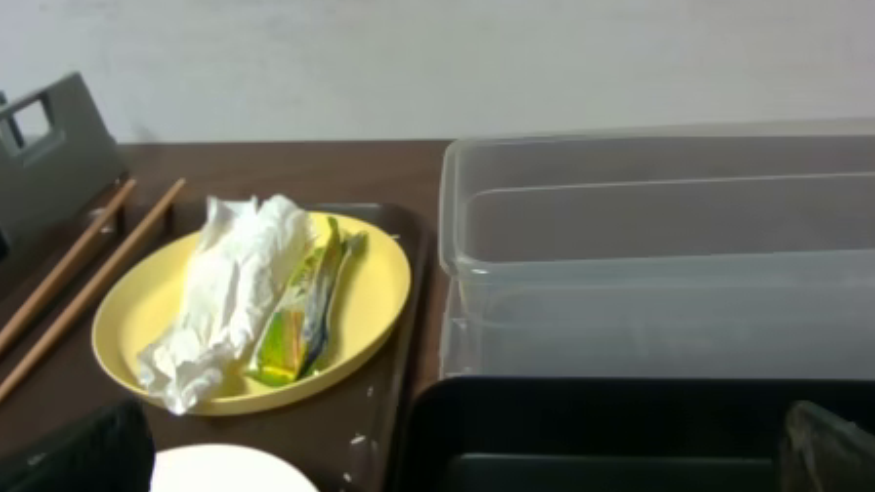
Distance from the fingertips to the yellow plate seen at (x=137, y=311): 355 mm.
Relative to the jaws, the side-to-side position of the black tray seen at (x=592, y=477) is 60 mm to the right.
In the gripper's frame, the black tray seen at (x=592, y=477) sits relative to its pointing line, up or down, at 147 mm down.
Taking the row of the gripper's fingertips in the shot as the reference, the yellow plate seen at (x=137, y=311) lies above it.
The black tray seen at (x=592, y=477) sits 279 mm from the camera.
